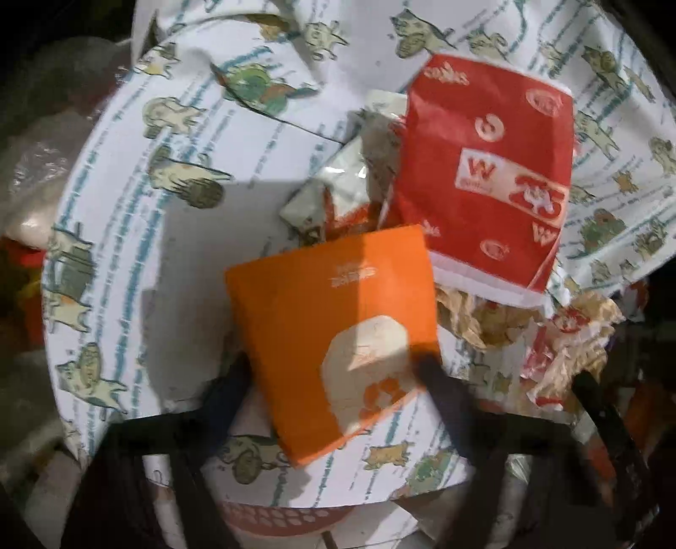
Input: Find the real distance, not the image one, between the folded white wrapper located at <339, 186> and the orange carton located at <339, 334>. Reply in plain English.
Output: They're about 103 millimetres apart.
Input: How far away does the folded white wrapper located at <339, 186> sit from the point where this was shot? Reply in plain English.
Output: That's 159 millimetres.
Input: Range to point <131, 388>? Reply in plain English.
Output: That's 102 millimetres.
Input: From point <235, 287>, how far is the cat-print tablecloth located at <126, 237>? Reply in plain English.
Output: approx 91 millimetres
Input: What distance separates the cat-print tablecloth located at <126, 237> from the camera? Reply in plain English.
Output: 108 millimetres, roughly.
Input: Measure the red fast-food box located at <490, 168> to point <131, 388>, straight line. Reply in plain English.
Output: Best guess: 213 millimetres.
